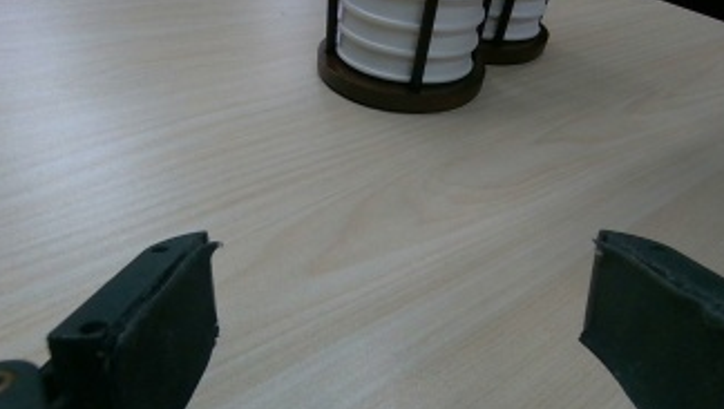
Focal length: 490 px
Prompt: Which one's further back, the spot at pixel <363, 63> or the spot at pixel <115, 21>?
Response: The spot at pixel <115, 21>

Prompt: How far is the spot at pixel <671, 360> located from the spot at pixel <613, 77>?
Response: Approximately 0.319 m

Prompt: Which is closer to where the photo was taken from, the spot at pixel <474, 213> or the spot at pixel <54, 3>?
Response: The spot at pixel <474, 213>

